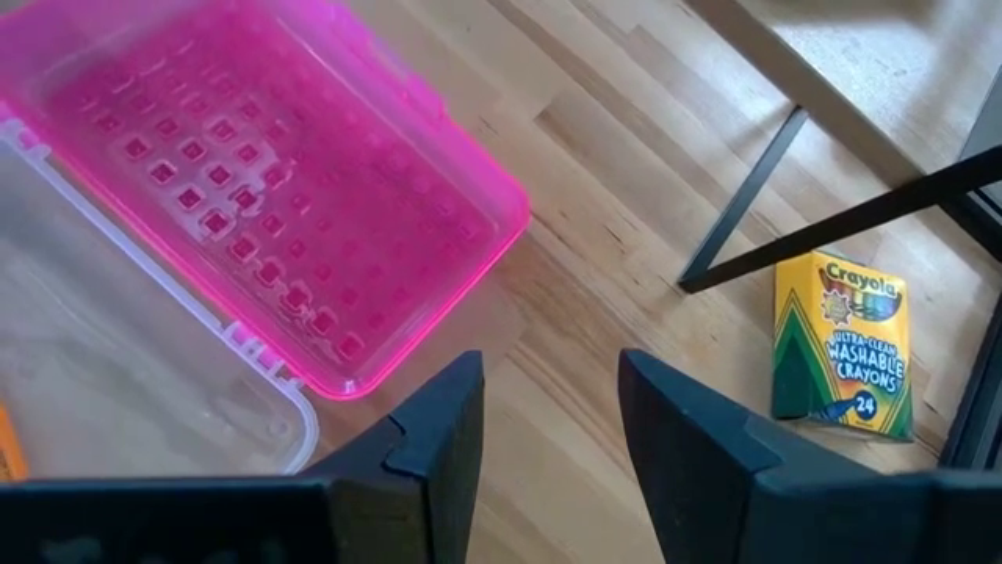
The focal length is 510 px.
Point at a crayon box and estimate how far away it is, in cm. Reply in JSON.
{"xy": [841, 348], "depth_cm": 28.6}
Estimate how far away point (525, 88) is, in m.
0.311
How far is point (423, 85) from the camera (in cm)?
25.4
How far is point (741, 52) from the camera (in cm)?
17.0
